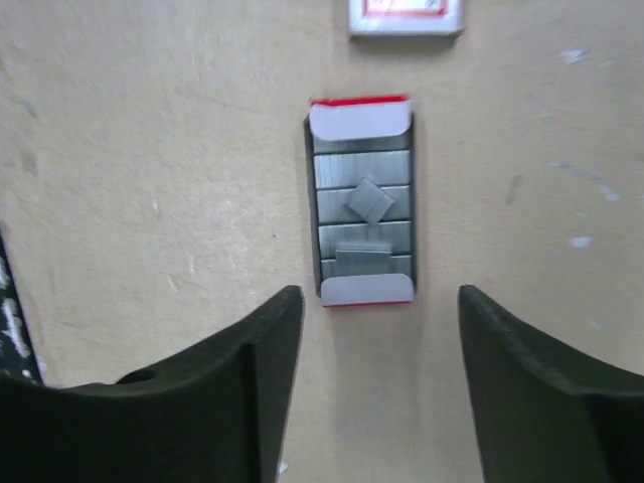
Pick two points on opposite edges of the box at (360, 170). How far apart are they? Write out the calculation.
Real size ~ 7.5 cm
Endpoints: (358, 98), (365, 304)
Size in pixels = sqrt((365 - 358)**2 + (304 - 98)**2) = 206 px
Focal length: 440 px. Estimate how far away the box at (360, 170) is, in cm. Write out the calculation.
Depth = focal length * real size / size in pixels = 440 * 7.5 / 206 = 16.0 cm
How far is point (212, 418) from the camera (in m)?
0.071
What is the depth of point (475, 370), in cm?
12.2
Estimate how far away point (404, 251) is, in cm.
16.9
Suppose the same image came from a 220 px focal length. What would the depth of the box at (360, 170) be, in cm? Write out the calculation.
Depth = focal length * real size / size in pixels = 220 * 7.5 / 206 = 8.0 cm
